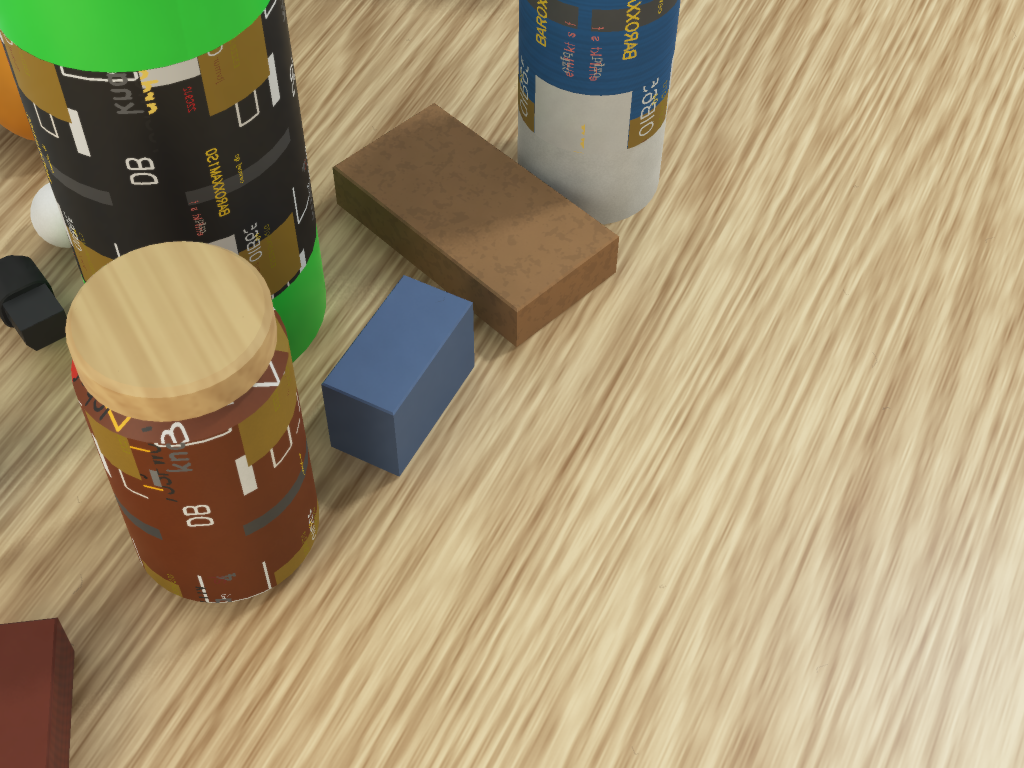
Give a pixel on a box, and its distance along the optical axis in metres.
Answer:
(476, 222), 0.570 metres

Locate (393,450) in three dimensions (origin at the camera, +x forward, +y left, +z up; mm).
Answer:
(511, 41, -23)

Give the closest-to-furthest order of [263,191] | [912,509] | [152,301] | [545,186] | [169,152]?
[152,301] → [169,152] → [263,191] → [912,509] → [545,186]

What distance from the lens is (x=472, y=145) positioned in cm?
59.6

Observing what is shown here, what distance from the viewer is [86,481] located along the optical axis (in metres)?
0.52

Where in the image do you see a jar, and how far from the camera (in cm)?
[196,418], 41.3 cm

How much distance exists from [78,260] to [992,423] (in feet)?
1.10

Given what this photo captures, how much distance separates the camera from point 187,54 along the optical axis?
425 mm

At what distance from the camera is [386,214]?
0.58m

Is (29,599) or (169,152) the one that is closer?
(169,152)

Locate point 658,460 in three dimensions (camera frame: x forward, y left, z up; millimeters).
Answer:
(529, -53, -28)

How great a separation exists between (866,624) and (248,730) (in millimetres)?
206

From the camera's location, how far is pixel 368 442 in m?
0.52

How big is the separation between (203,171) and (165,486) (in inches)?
4.01

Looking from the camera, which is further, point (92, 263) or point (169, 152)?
point (92, 263)

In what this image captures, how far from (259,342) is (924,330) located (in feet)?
0.92

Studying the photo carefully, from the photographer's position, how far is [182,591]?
48.3 centimetres

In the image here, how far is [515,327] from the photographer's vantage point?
551 millimetres

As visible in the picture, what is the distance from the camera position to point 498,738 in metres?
0.46
